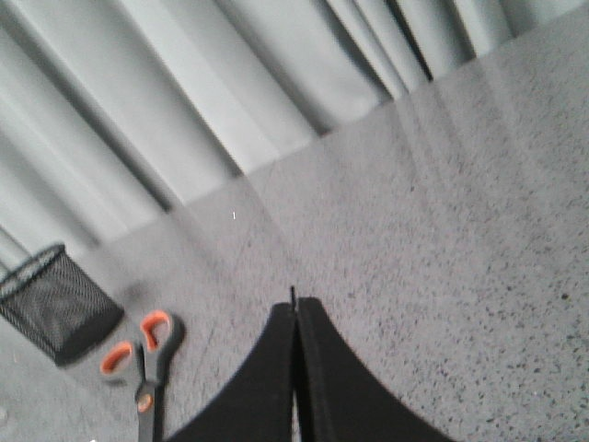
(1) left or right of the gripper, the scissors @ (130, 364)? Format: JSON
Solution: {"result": "left"}
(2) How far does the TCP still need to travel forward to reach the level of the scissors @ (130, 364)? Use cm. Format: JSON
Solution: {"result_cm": 20.2}
